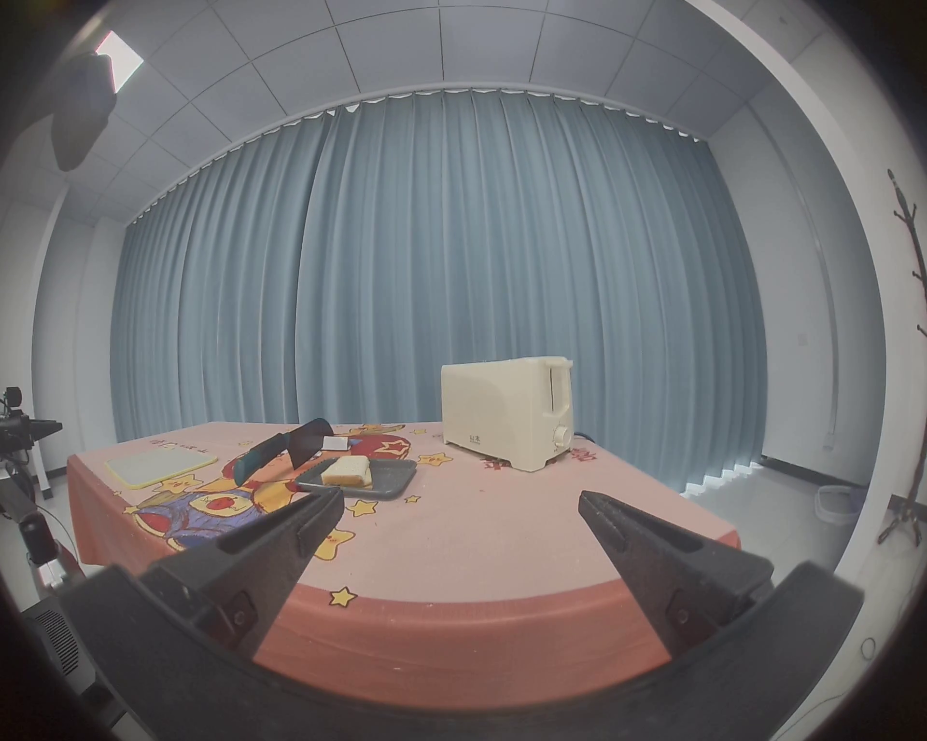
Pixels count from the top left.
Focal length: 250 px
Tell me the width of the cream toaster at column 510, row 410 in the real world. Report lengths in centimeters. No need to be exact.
15 cm
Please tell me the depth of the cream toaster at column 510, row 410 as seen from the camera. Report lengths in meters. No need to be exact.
0.35 m
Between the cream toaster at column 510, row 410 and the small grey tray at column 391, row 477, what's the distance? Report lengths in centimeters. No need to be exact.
19 cm
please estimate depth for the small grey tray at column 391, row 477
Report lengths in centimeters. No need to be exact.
33 cm
